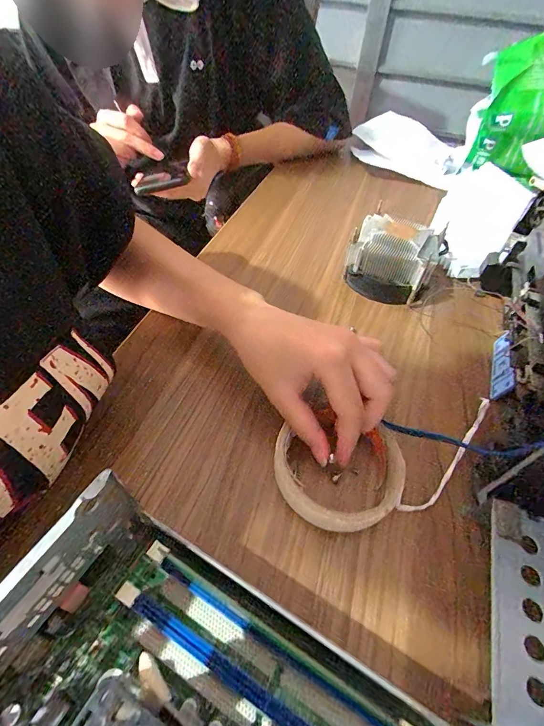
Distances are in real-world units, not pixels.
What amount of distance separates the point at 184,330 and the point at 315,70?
0.498 meters

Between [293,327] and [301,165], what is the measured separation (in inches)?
22.48

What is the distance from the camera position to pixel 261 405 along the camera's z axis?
0.287 meters

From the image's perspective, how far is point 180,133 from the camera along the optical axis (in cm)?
61.3

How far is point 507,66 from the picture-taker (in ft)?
1.402

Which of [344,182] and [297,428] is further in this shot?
[344,182]

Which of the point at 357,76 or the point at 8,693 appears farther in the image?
the point at 357,76

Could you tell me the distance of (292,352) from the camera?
229mm

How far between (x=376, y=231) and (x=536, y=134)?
29.7cm

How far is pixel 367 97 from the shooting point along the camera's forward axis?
127.4 centimetres

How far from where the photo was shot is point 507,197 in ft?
1.825

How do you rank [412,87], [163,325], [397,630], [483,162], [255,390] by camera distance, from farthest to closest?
1. [412,87]
2. [483,162]
3. [163,325]
4. [255,390]
5. [397,630]

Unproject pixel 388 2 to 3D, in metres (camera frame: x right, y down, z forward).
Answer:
(0.324, -1.003, 0.980)

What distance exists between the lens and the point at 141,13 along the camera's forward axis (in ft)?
1.632

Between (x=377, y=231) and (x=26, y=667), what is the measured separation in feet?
1.338

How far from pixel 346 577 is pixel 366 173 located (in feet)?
2.037

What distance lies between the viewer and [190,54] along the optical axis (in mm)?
530

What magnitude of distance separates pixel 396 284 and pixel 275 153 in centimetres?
46.4

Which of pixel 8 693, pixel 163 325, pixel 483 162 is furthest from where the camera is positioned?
pixel 483 162

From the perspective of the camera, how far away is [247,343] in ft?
0.837

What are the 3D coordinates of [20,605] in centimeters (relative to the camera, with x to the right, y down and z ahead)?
(-10.3, 9.9, 14.4)

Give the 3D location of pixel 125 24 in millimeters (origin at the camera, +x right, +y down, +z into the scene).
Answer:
(-214, -495, 514)

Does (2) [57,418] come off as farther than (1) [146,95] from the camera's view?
No
